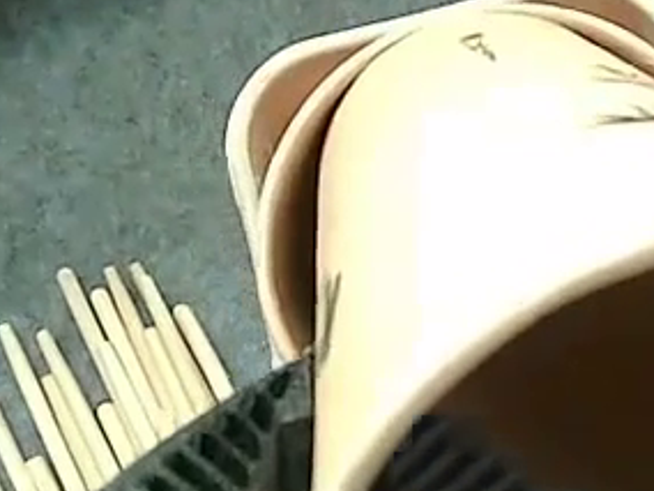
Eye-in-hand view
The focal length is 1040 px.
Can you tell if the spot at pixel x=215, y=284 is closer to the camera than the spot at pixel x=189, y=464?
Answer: No
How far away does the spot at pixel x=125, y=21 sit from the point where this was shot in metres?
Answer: I'd estimate 0.344 metres.
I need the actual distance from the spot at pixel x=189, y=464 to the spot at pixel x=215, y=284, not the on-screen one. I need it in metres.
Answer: The distance is about 0.211 metres.
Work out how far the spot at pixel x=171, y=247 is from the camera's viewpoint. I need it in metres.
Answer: 0.327 metres from the camera.
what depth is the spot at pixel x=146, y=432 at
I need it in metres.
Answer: Looks like 0.312 metres.
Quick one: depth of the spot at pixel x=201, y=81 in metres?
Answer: It's about 0.337 metres away.
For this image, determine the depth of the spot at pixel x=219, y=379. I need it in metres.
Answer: Depth: 0.313 metres.
